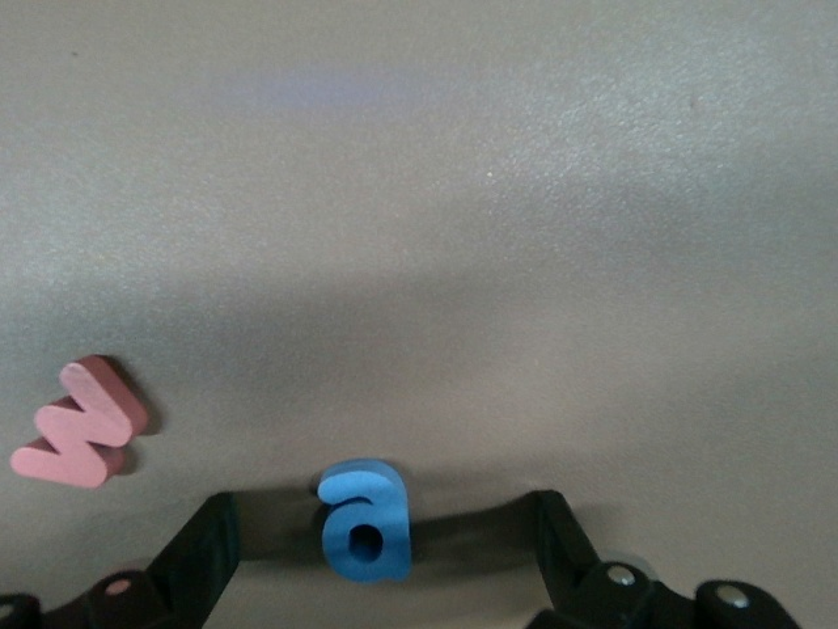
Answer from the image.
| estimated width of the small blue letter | 2.3 cm |
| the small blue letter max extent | 3.3 cm |
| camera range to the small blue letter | 13.7 cm |
